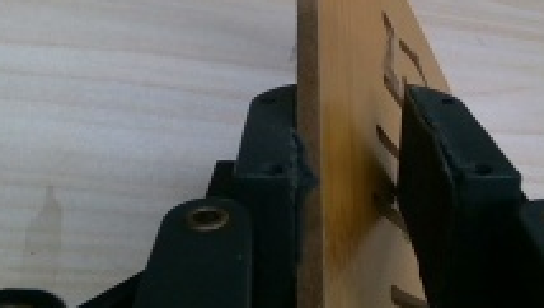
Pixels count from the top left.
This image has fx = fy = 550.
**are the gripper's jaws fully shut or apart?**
apart, not fully shut

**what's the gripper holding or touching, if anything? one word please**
board

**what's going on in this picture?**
a light brown wooden-looking board with slots cut in it is between the black jaws of a gripper, over a pale wood-grain surface.

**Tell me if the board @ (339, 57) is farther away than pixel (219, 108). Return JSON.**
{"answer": false}

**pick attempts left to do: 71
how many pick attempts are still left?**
71 pick attempts

